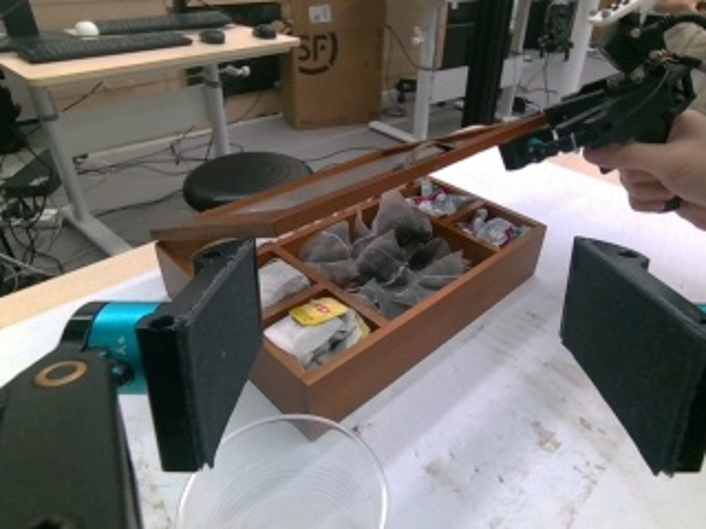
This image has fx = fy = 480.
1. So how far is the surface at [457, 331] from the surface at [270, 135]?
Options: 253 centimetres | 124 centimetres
253 centimetres
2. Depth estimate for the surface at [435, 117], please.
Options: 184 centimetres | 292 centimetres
292 centimetres
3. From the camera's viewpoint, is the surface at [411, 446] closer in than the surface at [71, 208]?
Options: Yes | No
Yes
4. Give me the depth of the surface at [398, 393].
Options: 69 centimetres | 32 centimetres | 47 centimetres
32 centimetres
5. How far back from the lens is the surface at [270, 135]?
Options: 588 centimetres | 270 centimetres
270 centimetres
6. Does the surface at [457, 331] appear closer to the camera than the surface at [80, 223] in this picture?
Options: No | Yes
Yes
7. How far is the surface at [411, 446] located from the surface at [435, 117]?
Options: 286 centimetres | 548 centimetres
286 centimetres
